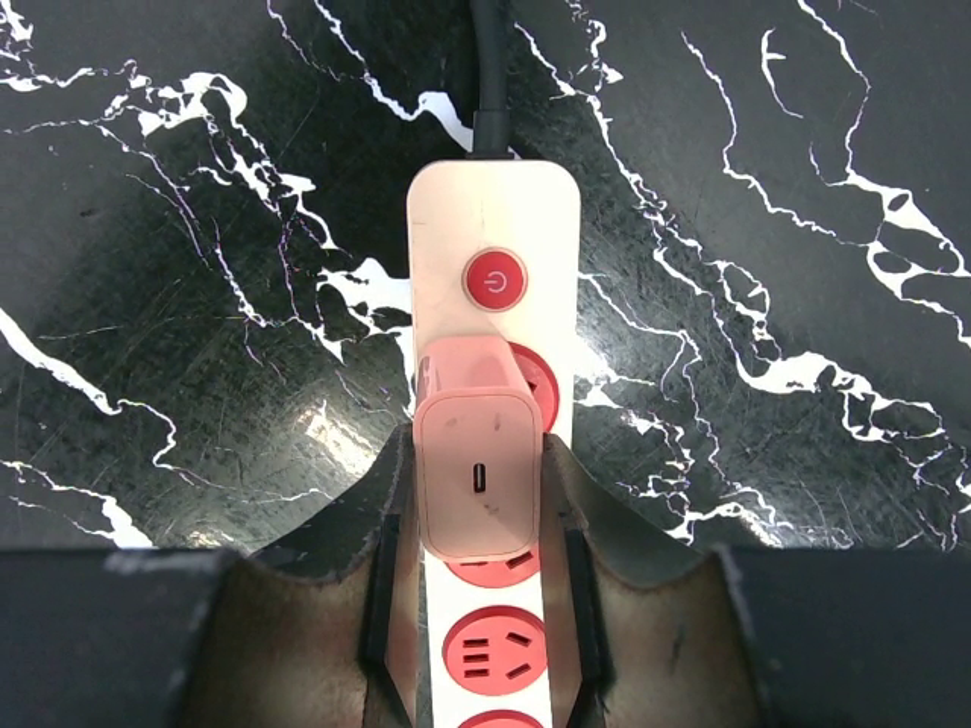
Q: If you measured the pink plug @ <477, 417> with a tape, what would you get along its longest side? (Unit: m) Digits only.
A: 0.056
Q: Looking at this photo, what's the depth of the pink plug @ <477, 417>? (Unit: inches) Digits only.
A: 4.9
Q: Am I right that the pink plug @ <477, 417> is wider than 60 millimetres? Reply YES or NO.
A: NO
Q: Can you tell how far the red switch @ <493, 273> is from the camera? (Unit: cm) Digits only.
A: 16.0
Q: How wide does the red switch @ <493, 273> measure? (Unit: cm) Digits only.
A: 1.6
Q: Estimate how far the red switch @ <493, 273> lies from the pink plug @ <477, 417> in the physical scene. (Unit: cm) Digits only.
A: 5.0
